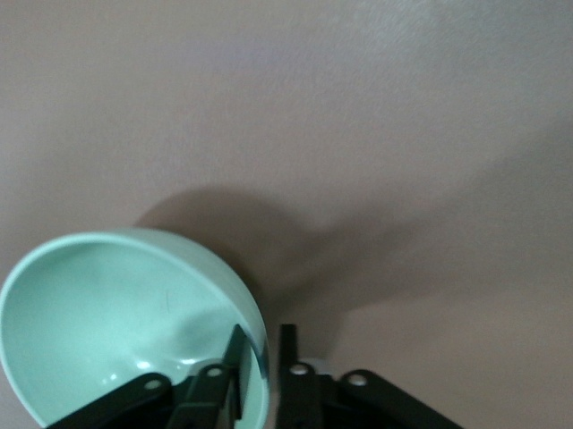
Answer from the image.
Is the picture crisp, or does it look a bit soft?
It looks a bit soft and grainy.
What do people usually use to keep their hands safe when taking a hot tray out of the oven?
Oven mitts
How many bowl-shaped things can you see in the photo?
Just one
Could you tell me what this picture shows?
A black gripper is at the rim of a pale mint-green bowl, with a plain beige-grey surface behind it and soft shadows falling across it.
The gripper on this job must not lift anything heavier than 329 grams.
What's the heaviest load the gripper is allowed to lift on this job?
It may lift up to 329 grams.
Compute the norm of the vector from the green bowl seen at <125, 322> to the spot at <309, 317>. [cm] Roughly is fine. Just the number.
10
